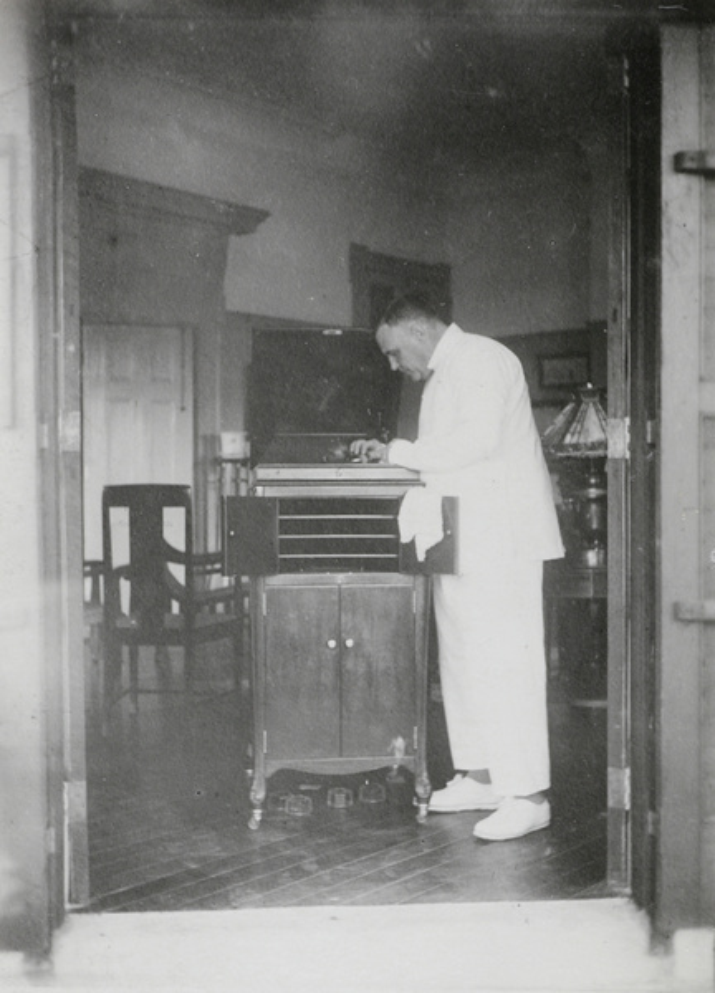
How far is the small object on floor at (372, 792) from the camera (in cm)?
414.1
